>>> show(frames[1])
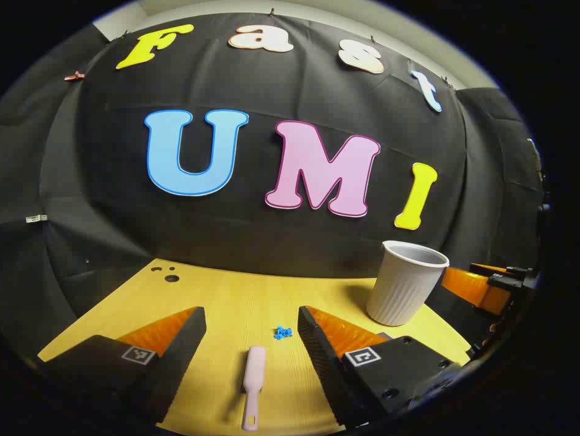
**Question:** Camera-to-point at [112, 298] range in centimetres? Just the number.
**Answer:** 35.2

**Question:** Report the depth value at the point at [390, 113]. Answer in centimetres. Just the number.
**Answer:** 56.7

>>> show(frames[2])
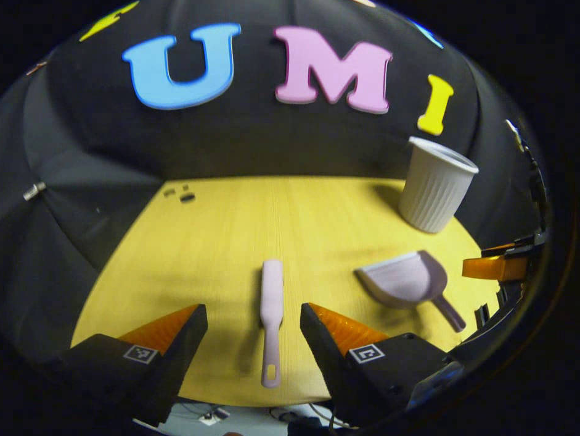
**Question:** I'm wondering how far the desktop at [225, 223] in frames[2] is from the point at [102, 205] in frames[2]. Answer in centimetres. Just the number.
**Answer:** 53.8

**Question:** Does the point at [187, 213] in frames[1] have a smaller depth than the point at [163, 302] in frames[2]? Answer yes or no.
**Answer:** no

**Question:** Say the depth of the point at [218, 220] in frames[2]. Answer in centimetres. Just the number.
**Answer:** 54.4

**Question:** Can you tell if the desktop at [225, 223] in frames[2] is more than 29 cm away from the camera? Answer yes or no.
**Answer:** yes

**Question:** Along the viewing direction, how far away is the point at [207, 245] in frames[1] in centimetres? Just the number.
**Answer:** 62.9

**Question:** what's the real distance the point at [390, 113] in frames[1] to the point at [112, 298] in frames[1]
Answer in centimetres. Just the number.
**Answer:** 116.7

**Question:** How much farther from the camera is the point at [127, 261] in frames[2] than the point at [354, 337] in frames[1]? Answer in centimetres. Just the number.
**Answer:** 26.6

